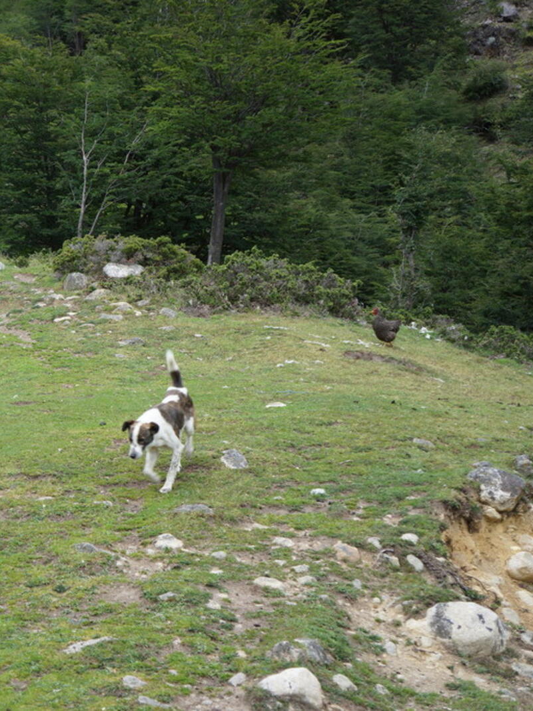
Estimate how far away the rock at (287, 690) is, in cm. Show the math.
Edge pixels: (256, 684), (325, 703)
Physical size ≈ 24.0 cm
Size in pixels = √((325 − 256)² + (703 − 684)²) = 72 px
Focal length ≈ 1770 px
Depth = focal length × physical size / size in pixels = 1770 × 24.0 / 72 = 590.0 cm
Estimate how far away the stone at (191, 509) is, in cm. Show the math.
Edge pixels: (173, 509), (213, 512)
Physical size ≈ 21.5 cm
Size in pixels = √((213 − 173)² + (512 − 509)²) = 40 px
Depth = focal length × physical size / size in pixels = 1770 × 21.5 / 40 = 951.4 cm
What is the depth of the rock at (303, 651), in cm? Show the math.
Edge pixels: (266, 654), (331, 658)
Physical size ≈ 27.8 cm
Size in pixels = √((331 − 266)² + (658 − 654)²) = 65 px
Depth = focal length × physical size / size in pixels = 1770 × 27.8 / 65 = 757.0 cm
